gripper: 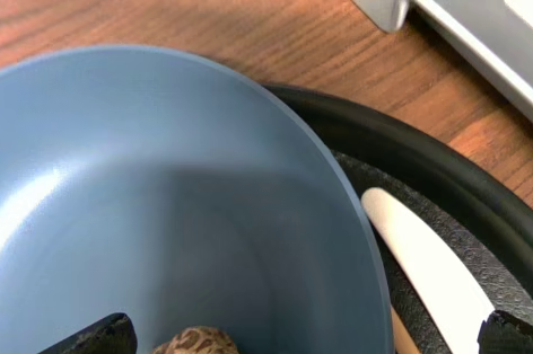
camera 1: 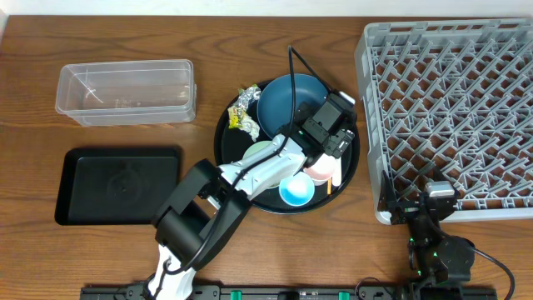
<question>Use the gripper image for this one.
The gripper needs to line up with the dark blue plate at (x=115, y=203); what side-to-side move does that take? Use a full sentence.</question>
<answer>Lining my fingers up with the dark blue plate at (x=115, y=203) takes a sideways move of 8.7 centimetres to the left.</answer>
